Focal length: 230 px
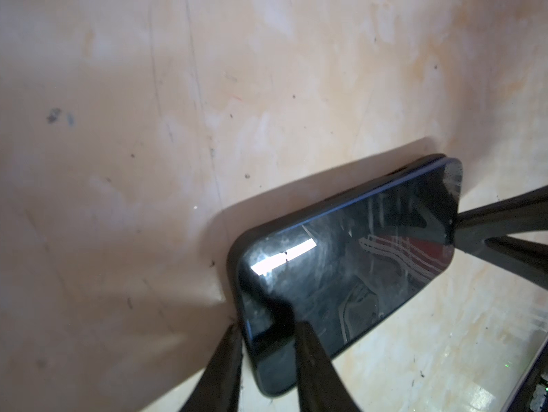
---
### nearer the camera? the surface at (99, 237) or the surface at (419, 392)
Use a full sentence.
Of the surface at (99, 237) and the surface at (419, 392), the camera is closer to the surface at (99, 237).

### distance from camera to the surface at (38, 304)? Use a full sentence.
The photo places the surface at (38, 304) at a depth of 6.5 centimetres.

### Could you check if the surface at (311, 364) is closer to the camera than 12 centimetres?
Yes.

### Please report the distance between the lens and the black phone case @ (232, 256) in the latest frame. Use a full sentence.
The distance from the camera to the black phone case @ (232, 256) in the latest frame is 8.7 centimetres.

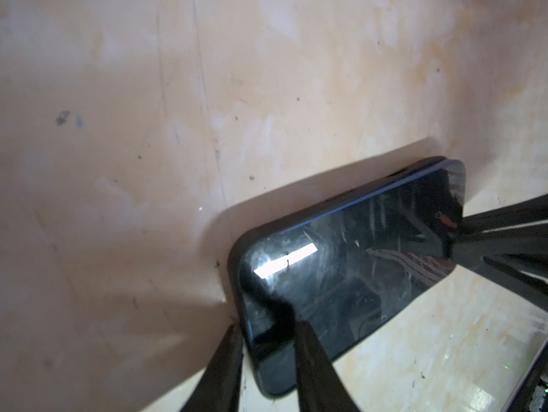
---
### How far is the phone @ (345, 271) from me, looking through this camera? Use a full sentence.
In this image, the depth of the phone @ (345, 271) is roughly 10.8 centimetres.

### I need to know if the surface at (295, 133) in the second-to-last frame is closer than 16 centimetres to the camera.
Yes.

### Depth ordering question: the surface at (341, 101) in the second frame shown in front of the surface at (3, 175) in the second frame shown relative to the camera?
No.

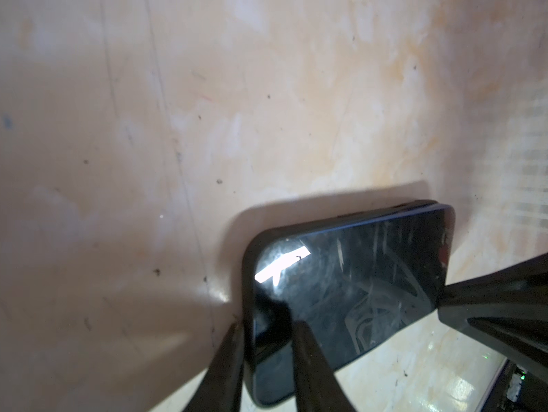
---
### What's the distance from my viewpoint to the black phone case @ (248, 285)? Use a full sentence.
The photo places the black phone case @ (248, 285) at a depth of 8.8 centimetres.

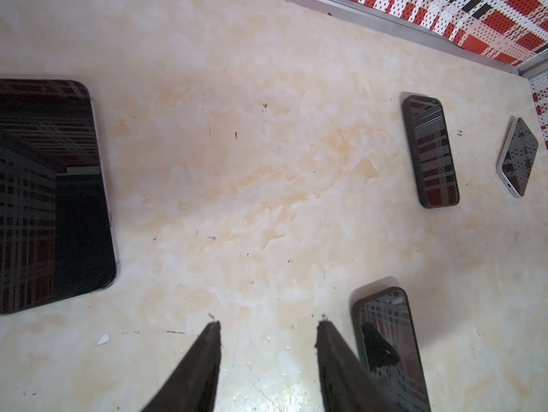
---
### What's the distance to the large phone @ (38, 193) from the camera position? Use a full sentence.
The camera is separated from the large phone @ (38, 193) by 15.3 centimetres.

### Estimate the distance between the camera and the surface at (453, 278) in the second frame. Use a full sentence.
The distance between the lens and the surface at (453, 278) in the second frame is 19.0 centimetres.

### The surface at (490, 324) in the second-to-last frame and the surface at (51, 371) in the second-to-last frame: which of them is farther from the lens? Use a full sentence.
Looking at the surface at (490, 324) in the second-to-last frame and the surface at (51, 371) in the second-to-last frame, the one further back is the surface at (490, 324) in the second-to-last frame.

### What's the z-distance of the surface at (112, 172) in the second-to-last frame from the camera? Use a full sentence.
The camera is separated from the surface at (112, 172) in the second-to-last frame by 6.7 centimetres.

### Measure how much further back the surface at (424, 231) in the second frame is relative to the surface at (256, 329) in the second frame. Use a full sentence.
The extra depth of the surface at (424, 231) in the second frame over the surface at (256, 329) in the second frame is 4.1 centimetres.

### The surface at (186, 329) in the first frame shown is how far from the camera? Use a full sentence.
The distance from the camera to the surface at (186, 329) in the first frame shown is 8.7 centimetres.

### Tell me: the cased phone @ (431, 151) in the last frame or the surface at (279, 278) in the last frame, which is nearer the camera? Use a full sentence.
Looking at the cased phone @ (431, 151) in the last frame and the surface at (279, 278) in the last frame, what sits nearer the lens is the surface at (279, 278) in the last frame.

